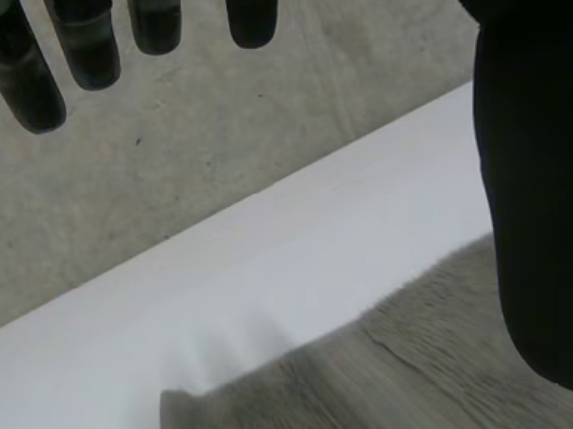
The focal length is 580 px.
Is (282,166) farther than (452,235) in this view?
Yes

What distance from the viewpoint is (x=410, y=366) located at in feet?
0.839

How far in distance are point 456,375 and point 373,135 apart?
419 millimetres

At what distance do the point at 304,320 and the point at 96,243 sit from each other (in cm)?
31.5

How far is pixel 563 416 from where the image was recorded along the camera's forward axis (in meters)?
0.198

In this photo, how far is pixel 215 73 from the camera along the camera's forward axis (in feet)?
1.910

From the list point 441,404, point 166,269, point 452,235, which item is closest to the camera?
point 441,404

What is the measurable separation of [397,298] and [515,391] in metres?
0.101

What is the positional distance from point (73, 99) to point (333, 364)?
38.8 cm

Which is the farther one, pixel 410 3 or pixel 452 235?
pixel 410 3

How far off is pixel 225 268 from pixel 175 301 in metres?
0.047

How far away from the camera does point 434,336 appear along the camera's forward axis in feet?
0.879

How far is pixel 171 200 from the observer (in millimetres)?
591

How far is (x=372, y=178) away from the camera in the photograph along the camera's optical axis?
50.6cm

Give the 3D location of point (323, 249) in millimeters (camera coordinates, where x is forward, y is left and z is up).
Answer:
(410, -26, -25)

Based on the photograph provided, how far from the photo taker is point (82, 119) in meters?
0.550

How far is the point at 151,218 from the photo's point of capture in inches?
23.12

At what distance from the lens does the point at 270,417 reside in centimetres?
26.2

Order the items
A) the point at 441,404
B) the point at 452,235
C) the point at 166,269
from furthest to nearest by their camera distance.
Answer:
the point at 166,269 > the point at 452,235 > the point at 441,404

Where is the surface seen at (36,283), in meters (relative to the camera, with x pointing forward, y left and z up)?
(0.562, 0.246, -0.068)

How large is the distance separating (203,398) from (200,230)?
29.2cm

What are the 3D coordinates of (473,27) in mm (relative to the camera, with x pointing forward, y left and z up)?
(663, -205, 205)
